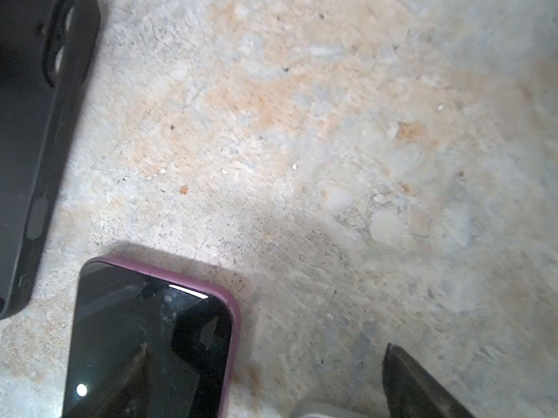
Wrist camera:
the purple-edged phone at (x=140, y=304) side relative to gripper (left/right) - Left
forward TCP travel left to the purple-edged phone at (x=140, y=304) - 2 centimetres
